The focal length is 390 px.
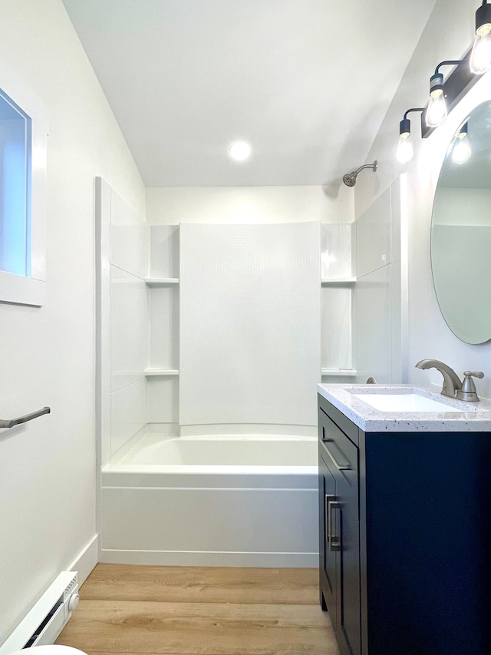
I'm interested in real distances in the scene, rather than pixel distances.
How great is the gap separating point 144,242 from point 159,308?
1.69ft

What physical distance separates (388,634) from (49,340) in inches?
58.2

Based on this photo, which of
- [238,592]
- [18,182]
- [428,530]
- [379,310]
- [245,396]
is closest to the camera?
[428,530]

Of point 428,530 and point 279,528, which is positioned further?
point 279,528

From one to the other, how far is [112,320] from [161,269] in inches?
34.7

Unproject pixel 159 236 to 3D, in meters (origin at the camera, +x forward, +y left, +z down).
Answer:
(2.98, 0.66, -0.70)

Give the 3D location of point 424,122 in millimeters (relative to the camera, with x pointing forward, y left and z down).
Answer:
(1641, -760, -869)

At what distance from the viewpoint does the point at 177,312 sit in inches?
117

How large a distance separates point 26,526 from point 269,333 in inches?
74.9

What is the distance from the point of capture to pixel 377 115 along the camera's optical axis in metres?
2.33

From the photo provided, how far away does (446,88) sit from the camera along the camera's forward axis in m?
1.46

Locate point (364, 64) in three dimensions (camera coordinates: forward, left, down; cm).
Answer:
(203, -63, -138)

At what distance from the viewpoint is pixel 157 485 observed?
1.99 meters

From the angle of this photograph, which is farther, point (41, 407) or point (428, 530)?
point (41, 407)

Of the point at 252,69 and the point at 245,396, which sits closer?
the point at 252,69

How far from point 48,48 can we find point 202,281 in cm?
161

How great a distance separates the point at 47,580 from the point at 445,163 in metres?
2.27

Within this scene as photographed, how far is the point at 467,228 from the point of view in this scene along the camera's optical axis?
1390 mm

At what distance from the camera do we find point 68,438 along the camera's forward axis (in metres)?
1.72

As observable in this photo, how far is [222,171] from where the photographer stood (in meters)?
2.81

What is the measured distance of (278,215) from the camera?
116 inches

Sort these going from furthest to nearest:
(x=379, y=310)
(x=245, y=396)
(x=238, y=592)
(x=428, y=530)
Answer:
(x=245, y=396) → (x=379, y=310) → (x=238, y=592) → (x=428, y=530)

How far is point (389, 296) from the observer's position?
214 cm
